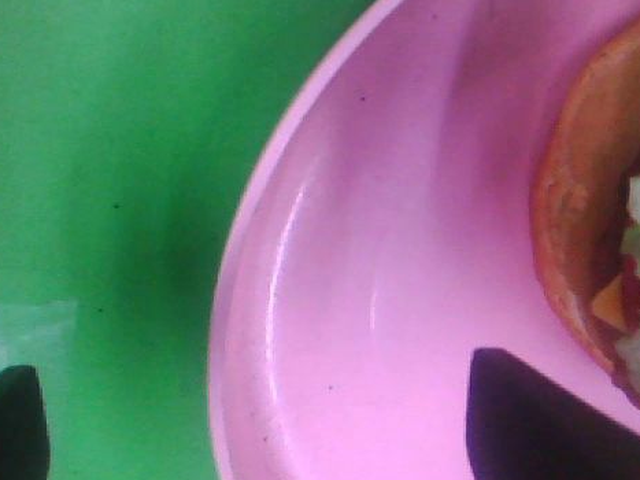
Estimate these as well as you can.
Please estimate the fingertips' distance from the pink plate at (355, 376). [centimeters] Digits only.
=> 6.2
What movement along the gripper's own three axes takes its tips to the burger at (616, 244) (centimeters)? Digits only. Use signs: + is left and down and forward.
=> (-7.4, -2.0, 2.4)
